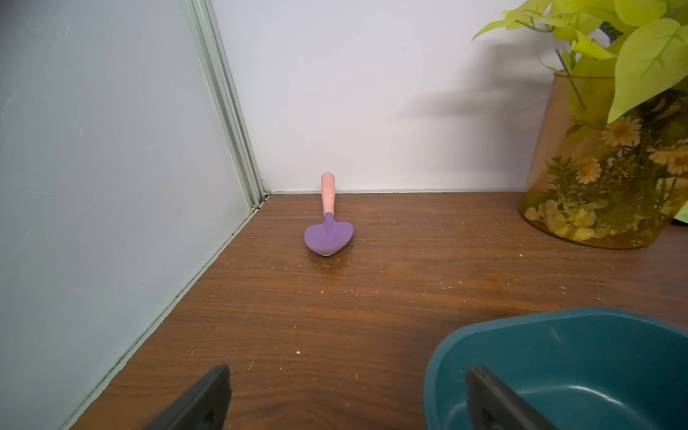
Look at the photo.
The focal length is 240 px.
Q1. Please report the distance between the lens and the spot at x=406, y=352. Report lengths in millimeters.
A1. About 211 millimeters from the camera.

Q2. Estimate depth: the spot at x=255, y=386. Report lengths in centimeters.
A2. About 20.1 centimeters from the camera.

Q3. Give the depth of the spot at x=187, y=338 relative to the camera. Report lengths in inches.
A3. Estimated at 9.8 inches.

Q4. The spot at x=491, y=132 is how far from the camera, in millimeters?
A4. I'd say 414 millimeters.

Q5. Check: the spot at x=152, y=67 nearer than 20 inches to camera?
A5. Yes

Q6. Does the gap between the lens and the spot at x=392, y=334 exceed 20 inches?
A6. No

